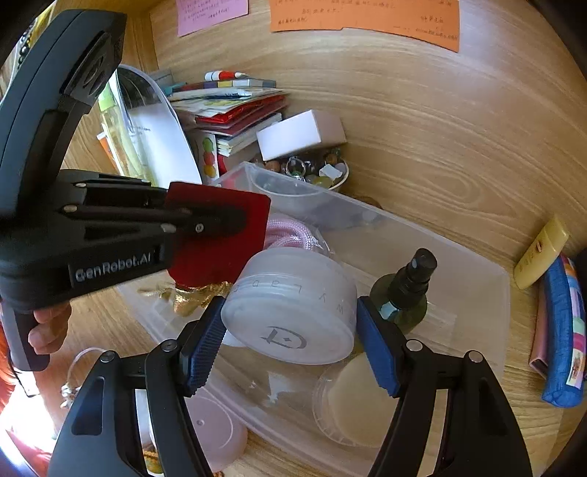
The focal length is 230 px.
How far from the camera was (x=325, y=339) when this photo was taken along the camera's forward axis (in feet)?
0.300

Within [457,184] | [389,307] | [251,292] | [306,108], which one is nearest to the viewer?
[251,292]

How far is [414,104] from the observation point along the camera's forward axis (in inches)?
6.86

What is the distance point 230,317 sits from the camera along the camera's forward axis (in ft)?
0.315

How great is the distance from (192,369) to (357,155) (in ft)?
0.876

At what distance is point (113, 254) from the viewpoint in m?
0.062

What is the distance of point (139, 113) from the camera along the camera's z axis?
0.684 ft

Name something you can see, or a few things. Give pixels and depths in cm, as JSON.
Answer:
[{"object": "red velvet pouch", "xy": [220, 235], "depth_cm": 13.7}, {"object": "dark green spray bottle", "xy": [404, 294], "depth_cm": 11.4}, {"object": "frosted white jar", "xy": [294, 308], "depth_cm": 8.0}]

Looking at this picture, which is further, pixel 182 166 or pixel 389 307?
pixel 182 166

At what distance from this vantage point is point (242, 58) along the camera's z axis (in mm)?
222

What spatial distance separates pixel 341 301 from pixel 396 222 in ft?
0.299

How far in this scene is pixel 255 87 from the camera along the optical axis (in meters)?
0.200

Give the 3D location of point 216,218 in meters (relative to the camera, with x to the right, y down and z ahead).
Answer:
(-0.044, -0.015, 0.129)

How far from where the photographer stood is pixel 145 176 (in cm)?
28.2

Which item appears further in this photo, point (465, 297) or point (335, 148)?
point (335, 148)

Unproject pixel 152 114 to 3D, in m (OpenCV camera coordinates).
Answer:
(-0.159, -0.149, 0.193)

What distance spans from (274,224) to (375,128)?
0.511 ft

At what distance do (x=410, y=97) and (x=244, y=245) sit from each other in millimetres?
216
